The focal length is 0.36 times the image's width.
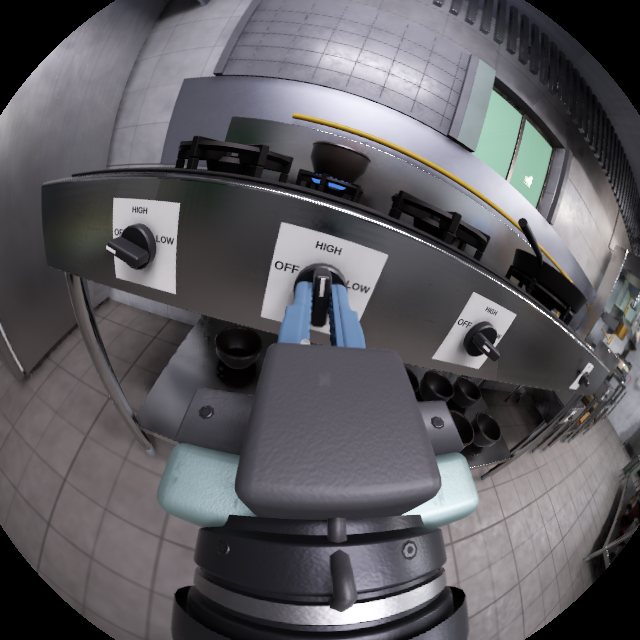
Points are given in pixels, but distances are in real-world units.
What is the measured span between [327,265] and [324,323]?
0.043 m

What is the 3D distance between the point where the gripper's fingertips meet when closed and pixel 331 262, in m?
0.026

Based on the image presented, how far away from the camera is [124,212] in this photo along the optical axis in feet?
0.450

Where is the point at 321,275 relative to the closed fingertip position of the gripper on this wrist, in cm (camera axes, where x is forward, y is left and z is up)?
(-2.0, -0.1, 1.0)

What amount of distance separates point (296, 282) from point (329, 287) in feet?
0.095

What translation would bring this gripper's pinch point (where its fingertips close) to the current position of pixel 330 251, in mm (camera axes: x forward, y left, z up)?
(-2, -7, 32)

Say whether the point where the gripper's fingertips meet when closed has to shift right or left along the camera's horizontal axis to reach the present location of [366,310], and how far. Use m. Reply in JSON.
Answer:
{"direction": "right", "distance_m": 0.039}

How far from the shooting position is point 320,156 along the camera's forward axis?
0.450m

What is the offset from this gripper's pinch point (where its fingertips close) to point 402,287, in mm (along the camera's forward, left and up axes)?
(14, -68, 8)

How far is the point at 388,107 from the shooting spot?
56.9cm

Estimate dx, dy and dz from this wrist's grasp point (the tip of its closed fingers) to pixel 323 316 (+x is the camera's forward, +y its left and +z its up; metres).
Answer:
(-0.006, -0.002, -0.017)

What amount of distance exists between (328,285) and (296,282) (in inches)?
1.15

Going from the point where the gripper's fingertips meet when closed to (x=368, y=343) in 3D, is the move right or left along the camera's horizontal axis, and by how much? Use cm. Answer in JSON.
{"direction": "right", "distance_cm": 4.5}

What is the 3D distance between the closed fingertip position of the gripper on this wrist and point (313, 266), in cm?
2.0

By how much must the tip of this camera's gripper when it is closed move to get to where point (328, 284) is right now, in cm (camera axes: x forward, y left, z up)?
(-1.8, -0.5, 0.4)

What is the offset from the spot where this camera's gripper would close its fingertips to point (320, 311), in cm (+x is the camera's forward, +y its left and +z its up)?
(-0.8, 0.0, -1.4)

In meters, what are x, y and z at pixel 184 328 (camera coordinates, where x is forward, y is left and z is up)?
(1.066, 0.717, -0.045)

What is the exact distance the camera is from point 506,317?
7.71 inches

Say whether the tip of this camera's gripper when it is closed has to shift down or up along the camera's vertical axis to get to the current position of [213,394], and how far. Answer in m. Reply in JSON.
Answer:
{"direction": "down", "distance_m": 0.042}

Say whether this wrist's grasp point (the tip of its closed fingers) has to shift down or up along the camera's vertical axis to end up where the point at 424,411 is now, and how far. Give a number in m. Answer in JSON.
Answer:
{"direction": "down", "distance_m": 0.048}
